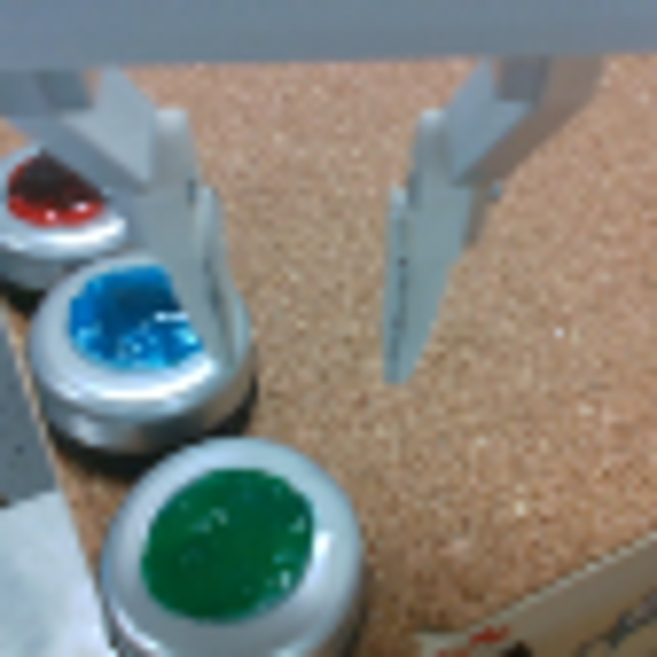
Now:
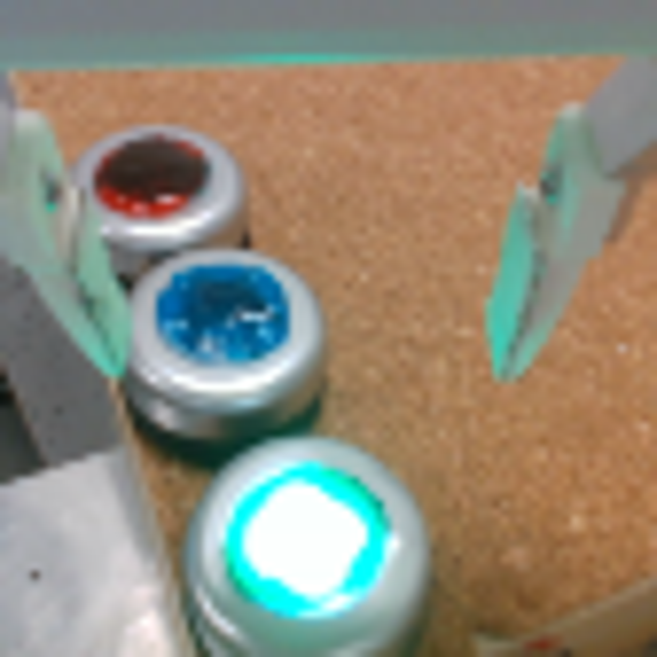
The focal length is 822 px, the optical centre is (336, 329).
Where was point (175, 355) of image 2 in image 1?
[89, 364]
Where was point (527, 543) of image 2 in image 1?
[469, 533]
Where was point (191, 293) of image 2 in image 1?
[106, 300]
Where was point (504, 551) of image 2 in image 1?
[445, 543]
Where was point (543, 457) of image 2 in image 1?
[483, 445]
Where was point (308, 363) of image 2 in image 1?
[232, 365]
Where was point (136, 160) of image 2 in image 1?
[50, 171]
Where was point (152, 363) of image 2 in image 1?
[66, 373]
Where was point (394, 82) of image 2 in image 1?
[323, 85]
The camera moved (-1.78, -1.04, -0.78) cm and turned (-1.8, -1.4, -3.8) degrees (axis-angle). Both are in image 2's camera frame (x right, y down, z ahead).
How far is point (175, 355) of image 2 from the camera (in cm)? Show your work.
Match in image 1: (89, 364)
Lens distortion: small
With the camera's turn undone = (89, 364) rotated by (1.8, 1.4, 3.8) degrees = (110, 322)
Disparity in x = 110 - 175 = -65 px
Pixels from centre = 110 - 336 = -226 px
Depth = (focal length * move right - pixels from centre * move ahead) / disparity = (822 * (-1.78) - (-226) * (-0.78)) / (-65) = (-1463.16 - 176.28) / (-65) = -1639.44 / (-65) = 25.2 cm
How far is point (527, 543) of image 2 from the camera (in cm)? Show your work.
Match in image 1: (469, 533)
Lens distortion: small
With the camera's turn undone = (469, 533) rotated by (1.8, 1.4, 3.8) degrees = (476, 516)
Disparity in x = 476 - 527 = -51 px
Pixels from centre = 476 - 336 = 140 px
Depth = (focal length * move right - pixels from centre * move ahead) / disparity = (822 * (-1.78) - 140 * (-0.78)) / (-51) = (-1463.16 - (-109.2)) / (-51) = -1353.96 / (-51) = 26.5 cm
